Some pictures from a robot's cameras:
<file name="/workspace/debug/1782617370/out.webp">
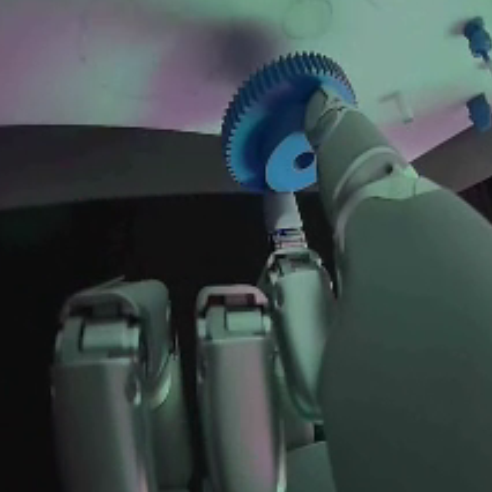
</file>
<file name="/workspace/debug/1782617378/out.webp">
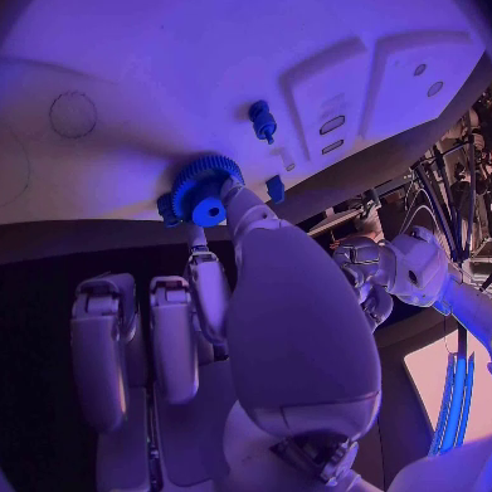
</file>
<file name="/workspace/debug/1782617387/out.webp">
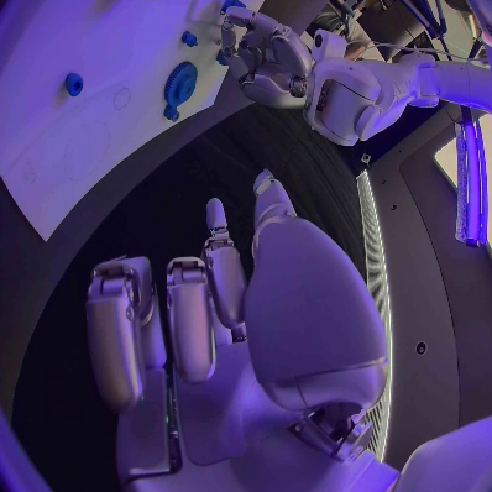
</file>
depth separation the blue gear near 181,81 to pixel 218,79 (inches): 3.7
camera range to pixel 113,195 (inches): 9.3
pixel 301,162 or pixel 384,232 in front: pixel 301,162
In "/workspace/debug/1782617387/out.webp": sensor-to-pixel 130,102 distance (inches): 5.6
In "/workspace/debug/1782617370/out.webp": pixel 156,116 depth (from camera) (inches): 6.2
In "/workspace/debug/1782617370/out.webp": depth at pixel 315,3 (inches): 4.4
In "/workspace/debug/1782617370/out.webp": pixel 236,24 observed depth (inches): 4.6
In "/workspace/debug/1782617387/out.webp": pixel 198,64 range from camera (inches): 7.8
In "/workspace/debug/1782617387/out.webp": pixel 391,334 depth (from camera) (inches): 35.1
